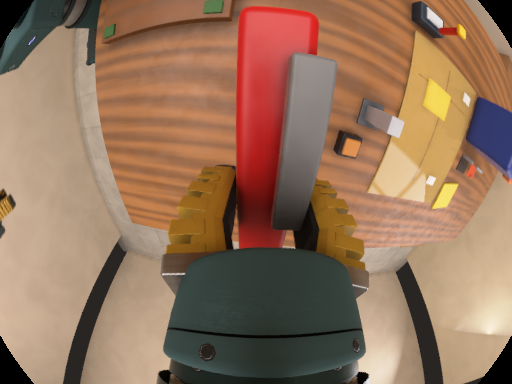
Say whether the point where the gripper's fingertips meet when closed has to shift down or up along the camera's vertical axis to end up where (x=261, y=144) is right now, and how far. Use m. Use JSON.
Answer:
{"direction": "up", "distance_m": 0.027}

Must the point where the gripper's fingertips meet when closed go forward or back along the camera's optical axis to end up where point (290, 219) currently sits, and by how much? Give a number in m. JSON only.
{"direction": "back", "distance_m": 0.024}

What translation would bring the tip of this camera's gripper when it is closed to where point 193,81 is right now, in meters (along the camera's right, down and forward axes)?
(-0.130, -0.222, 0.168)

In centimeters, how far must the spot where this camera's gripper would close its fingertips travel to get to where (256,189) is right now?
2.2

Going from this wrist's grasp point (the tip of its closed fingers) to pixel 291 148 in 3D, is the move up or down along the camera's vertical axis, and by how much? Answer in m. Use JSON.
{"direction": "up", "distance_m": 0.022}

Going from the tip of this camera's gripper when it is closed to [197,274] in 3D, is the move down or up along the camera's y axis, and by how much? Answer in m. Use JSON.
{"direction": "down", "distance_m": 0.019}

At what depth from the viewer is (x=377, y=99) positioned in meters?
0.282

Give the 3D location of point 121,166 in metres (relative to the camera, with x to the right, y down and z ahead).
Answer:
(-0.389, -0.074, 0.405)

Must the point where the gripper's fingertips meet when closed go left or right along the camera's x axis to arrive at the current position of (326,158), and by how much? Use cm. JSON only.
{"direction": "right", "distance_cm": 15.5}

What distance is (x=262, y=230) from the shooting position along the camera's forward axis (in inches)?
4.65

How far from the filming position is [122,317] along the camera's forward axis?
1.317 metres

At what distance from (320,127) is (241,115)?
35 millimetres

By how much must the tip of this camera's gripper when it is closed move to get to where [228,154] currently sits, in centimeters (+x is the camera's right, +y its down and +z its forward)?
(-6.8, -8.7, 26.5)

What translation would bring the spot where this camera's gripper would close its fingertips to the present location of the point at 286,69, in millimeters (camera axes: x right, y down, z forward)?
(6, -55, -57)

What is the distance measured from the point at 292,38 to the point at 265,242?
4.91 inches

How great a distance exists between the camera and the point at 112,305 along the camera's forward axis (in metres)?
1.383

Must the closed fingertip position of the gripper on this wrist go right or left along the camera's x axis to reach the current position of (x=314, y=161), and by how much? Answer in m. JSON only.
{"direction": "right", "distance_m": 0.019}

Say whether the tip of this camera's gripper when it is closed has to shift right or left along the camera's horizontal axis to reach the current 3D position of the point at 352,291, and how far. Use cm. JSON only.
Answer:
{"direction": "right", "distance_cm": 2.4}

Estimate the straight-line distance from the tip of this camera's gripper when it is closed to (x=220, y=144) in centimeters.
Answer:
28.6

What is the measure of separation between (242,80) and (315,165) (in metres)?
0.049
